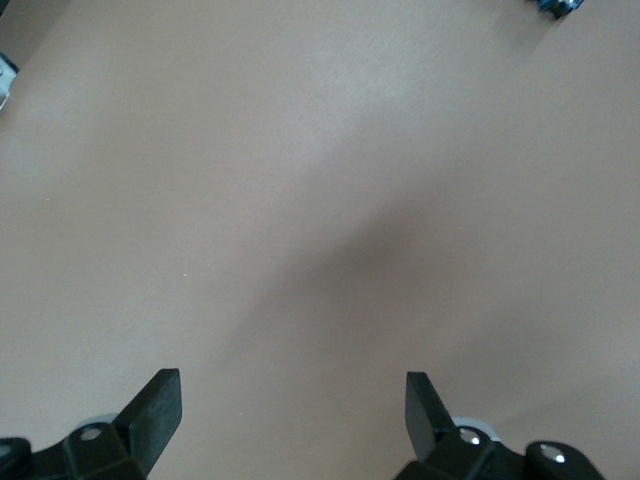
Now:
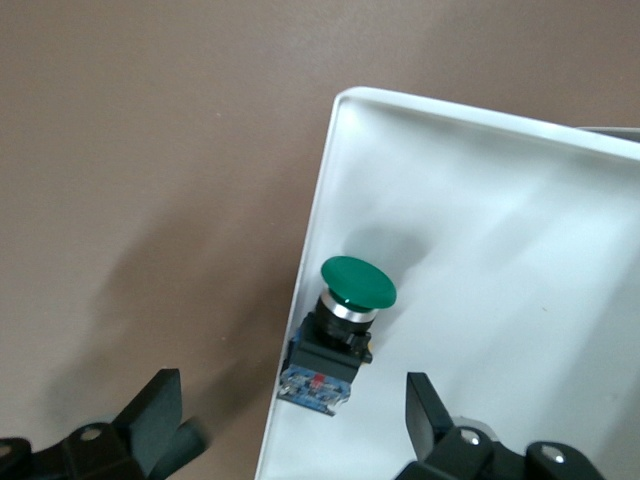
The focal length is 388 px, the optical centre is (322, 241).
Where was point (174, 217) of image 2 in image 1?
[205, 464]
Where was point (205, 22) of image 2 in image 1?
[238, 369]
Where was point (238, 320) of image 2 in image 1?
out of view
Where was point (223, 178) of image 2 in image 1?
[240, 448]
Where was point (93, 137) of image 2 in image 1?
hidden
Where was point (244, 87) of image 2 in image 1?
[258, 403]
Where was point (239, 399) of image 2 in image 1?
out of view
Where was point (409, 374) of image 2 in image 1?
on the gripper
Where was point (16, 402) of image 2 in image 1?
out of view
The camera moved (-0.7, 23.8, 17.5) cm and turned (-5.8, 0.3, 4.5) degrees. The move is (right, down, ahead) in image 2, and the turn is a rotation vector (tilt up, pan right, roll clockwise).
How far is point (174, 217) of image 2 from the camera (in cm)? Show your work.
Match in image 1: (205, 464)
Lens distortion: small
With the camera's turn undone = (205, 464) rotated by (5.8, -0.3, -4.5) degrees = (224, 423)
Parallax in y = 423 - 217 = 206 px
Pixels from centre = 423 - 241 = 182 px
Depth = (focal length * move down - pixels from centre * move ahead) / parallax = (388 * 23.8 - 182 * 17.5) / 206 = (9234.4 - 3185) / 206 = 6049.4 / 206 = 29.4 cm
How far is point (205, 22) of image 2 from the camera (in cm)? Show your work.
Match in image 1: (238, 369)
Lens distortion: small
With the camera's turn undone = (238, 369) rotated by (5.8, -0.3, -4.5) degrees = (247, 333)
Parallax in y = 333 - 22 = 311 px
Pixels from centre = 333 - 241 = 92 px
Depth = (focal length * move down - pixels from centre * move ahead) / parallax = (388 * 23.8 - 92 * 17.5) / 311 = (9234.4 - 1610) / 311 = 7624.4 / 311 = 24.5 cm
